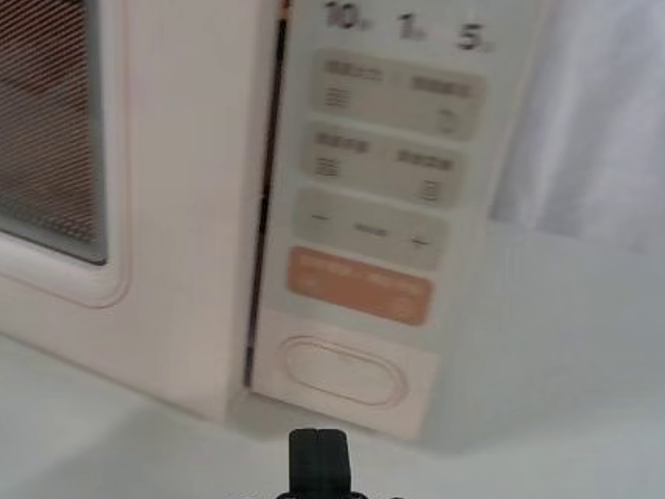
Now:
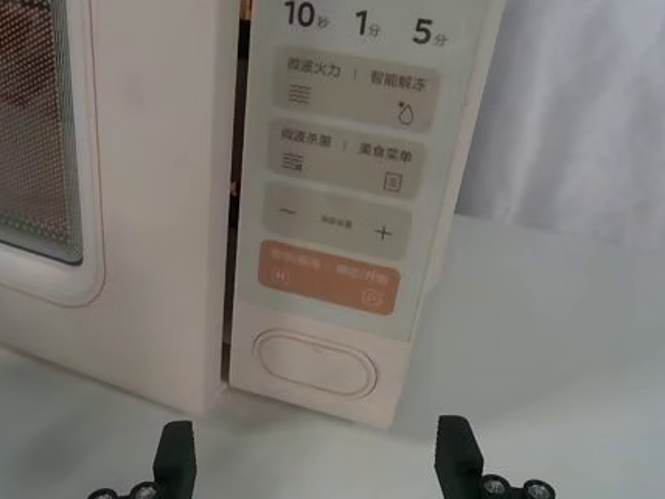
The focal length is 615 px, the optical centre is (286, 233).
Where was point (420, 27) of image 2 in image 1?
[466, 32]
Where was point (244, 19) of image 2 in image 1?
[282, 19]
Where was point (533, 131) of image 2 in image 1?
[559, 135]
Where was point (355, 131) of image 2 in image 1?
[393, 137]
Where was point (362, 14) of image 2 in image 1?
[407, 18]
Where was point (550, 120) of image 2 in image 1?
[578, 124]
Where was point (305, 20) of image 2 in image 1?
[346, 22]
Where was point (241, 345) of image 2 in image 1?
[265, 351]
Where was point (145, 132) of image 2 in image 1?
[175, 133]
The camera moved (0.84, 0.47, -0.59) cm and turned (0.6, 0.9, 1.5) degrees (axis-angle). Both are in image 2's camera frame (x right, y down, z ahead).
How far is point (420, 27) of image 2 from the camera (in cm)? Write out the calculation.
Match in image 1: (466, 32)
Lens distortion: small
Without the rotation = (466, 32) rotated by (-0.6, -0.9, -1.5) degrees = (450, 35)
Disparity in x = 450 − 420 = 30 px
Pixels from centre = 450 − 286 = 164 px
Depth = (focal length × move right − pixels from centre × move ahead) ÷ disparity = (615 × 0.84 − 164 × (-0.59)) ÷ 30 = (516.6 − (-96.76)) ÷ 30 = 613.36 ÷ 30 = 20.4 cm
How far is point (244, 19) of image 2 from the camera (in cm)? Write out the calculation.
Match in image 1: (282, 19)
Lens distortion: small
Without the rotation = (282, 19) rotated by (-0.6, -0.9, -1.5) degrees = (267, 26)
Disparity in x = 267 − 244 = 23 px
Pixels from centre = 267 − 286 = -19 px
Depth = (focal length × move right − pixels from centre × move ahead) ÷ disparity = (615 × 0.84 − (-19) × (-0.59)) ÷ 23 = (516.6 − 11.21) ÷ 23 = 505.39 ÷ 23 = 22.0 cm
